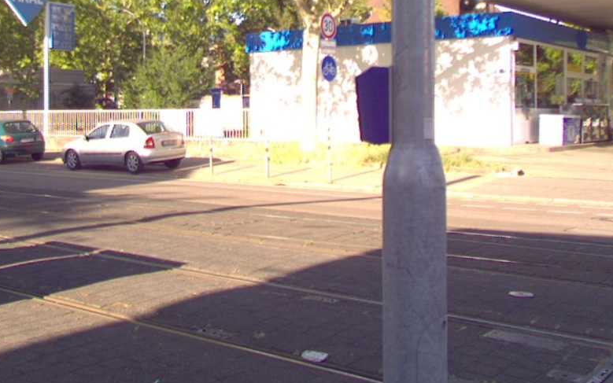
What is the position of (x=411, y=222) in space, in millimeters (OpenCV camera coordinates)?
(1276, 350, 10107)

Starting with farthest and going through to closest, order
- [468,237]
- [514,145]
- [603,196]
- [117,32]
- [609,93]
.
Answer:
1. [117,32]
2. [609,93]
3. [514,145]
4. [603,196]
5. [468,237]

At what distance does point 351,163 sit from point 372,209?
831 cm

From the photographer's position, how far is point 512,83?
23.7 m

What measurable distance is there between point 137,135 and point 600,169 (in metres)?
11.4

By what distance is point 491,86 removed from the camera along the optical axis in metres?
23.8

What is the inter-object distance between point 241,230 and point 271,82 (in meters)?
19.5

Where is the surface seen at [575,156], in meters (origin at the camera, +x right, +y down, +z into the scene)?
(7.00, -0.97, 21.89)

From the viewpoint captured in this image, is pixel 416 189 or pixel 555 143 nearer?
pixel 416 189

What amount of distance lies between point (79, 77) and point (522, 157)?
42.0 m

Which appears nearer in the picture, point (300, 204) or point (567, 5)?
point (300, 204)

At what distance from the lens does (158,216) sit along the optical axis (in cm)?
1035

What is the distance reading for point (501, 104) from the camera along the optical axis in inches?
933

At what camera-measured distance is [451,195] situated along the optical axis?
1598 cm

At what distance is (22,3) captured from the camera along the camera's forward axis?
2878 cm

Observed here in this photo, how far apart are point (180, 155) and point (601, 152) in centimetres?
1208

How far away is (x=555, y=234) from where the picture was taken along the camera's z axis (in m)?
9.24

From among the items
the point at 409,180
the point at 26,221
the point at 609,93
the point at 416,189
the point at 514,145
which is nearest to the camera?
the point at 26,221

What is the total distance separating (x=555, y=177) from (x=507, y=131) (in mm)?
5631

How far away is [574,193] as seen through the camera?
51.3 ft

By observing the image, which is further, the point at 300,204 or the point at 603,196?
the point at 603,196

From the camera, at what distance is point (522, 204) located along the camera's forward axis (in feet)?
47.1

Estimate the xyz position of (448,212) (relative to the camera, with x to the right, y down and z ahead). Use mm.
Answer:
(2051, 281, 12026)
